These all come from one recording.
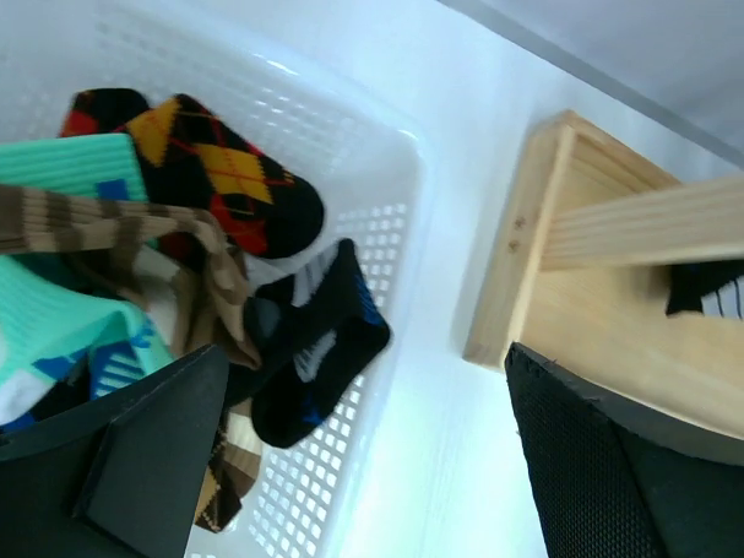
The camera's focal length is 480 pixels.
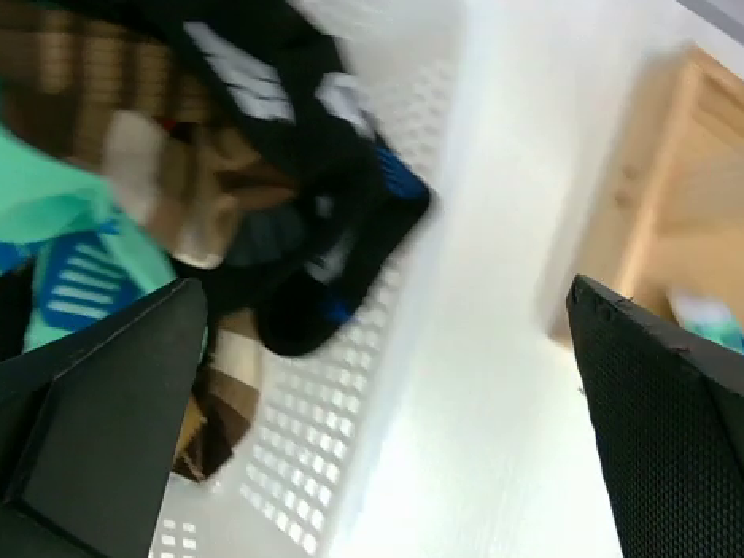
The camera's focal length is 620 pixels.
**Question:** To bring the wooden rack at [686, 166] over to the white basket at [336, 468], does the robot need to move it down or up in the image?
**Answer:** down

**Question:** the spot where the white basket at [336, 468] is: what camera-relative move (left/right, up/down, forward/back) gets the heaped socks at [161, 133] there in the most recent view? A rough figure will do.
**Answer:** right: 8cm, down: 17cm and forward: 1cm

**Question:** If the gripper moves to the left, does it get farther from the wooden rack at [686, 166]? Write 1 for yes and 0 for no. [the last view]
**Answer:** 1

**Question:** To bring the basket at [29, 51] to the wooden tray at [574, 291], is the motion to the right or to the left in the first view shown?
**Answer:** right

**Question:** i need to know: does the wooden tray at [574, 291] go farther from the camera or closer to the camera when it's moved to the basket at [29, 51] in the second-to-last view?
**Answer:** closer

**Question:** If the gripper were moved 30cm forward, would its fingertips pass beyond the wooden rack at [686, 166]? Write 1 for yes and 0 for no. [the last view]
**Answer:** 1

